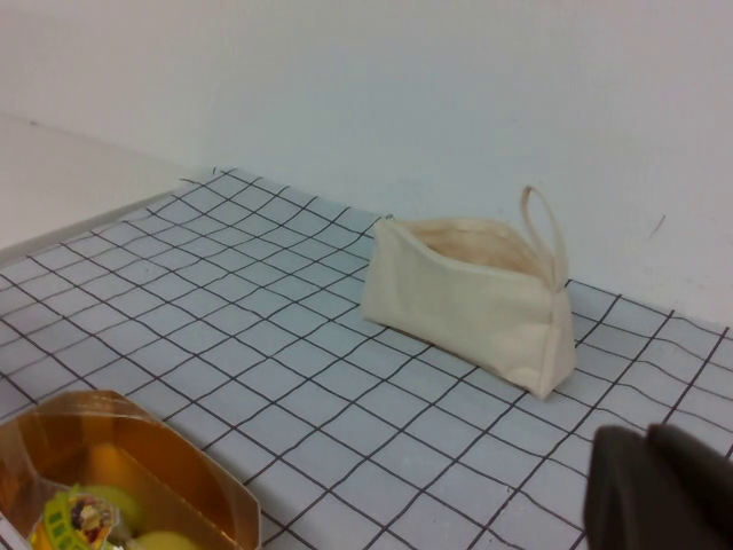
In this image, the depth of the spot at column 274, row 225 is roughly 872 millimeters.
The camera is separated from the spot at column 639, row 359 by 611 millimeters.
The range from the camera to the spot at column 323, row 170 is 882 millimeters.
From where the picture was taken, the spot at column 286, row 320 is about 687 millimeters away.
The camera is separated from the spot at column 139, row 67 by 1010 millimeters.
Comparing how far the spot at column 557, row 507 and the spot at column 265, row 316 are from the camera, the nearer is the spot at column 557, row 507.
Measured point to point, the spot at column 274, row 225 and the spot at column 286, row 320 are 218 millimeters apart.
